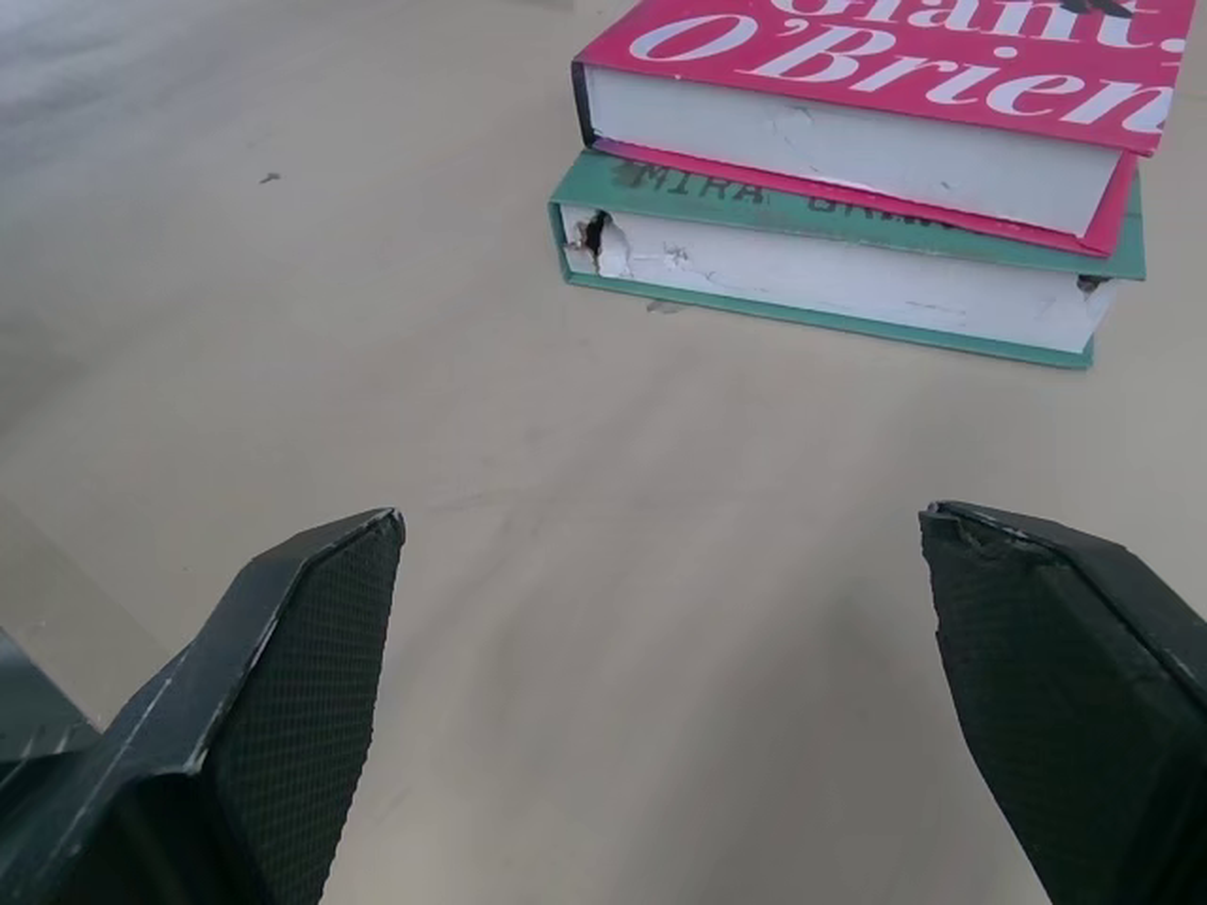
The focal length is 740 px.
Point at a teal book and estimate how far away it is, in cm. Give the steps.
Position in the image: (647, 230)
Edge pixels: (557, 246), (1143, 274)
Size in pixels = √((1143 − 557)² + (274 − 246)²) = 587 px
Physical size ≈ 16.7 cm
Distance = focal length × physical size / size in pixels = 740 × 16.7 / 587 = 21.1 cm
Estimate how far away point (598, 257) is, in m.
0.24
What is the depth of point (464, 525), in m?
0.20
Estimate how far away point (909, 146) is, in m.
0.20
